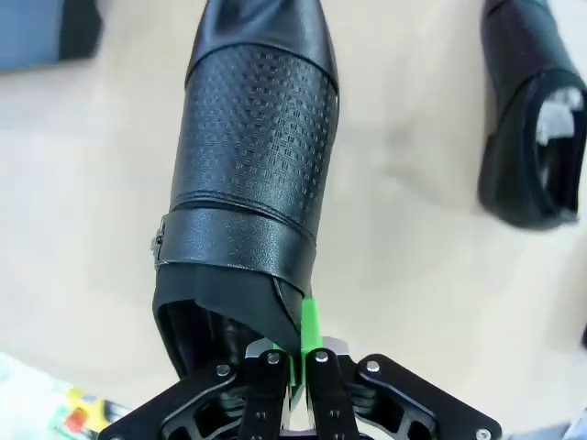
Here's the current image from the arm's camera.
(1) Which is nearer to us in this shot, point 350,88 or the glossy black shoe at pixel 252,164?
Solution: The glossy black shoe at pixel 252,164.
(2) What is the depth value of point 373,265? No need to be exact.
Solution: Roughly 29 cm.
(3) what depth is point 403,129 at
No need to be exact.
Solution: Roughly 27 cm.
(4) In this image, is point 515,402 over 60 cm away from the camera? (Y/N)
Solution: N.
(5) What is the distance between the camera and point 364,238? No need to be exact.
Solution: Roughly 29 cm.
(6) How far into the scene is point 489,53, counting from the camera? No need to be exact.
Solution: Roughly 23 cm.
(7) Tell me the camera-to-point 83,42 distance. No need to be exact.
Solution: Roughly 23 cm.
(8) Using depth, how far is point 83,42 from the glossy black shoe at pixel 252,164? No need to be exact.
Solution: Roughly 26 cm.
